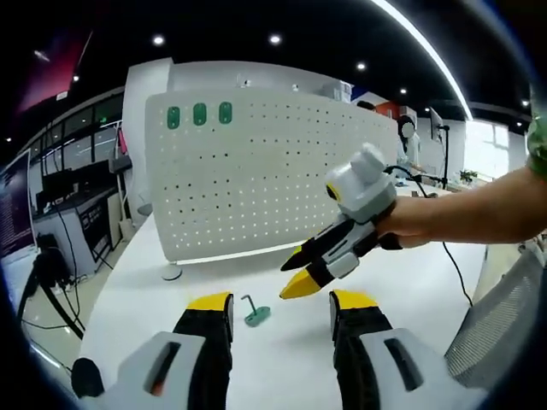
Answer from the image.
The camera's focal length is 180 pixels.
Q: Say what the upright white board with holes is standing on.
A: The board is standing on a white table.
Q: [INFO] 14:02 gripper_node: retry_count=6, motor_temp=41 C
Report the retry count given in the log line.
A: 6 retries
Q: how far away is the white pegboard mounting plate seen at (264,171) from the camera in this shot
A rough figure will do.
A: 15 inches.
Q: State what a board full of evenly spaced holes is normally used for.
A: Hanging tools or other items on hooks
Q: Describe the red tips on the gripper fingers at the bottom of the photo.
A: The tips of those gripper fingers are yellow, not red.
